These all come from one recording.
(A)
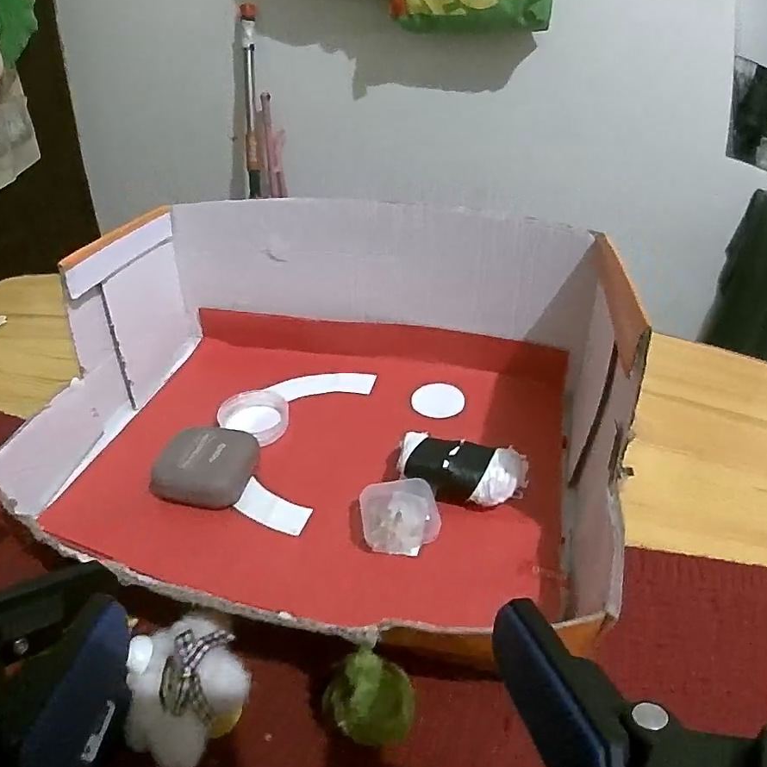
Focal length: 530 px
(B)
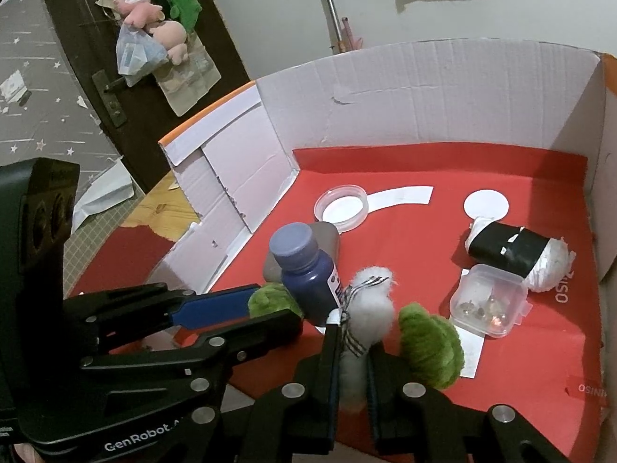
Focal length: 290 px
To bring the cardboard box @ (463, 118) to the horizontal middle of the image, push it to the left.
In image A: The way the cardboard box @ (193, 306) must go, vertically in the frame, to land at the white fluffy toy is down.
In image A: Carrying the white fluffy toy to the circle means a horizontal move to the right in the frame.
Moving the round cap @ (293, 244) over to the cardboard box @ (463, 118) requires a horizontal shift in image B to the right.
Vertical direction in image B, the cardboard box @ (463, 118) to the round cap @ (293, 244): down.
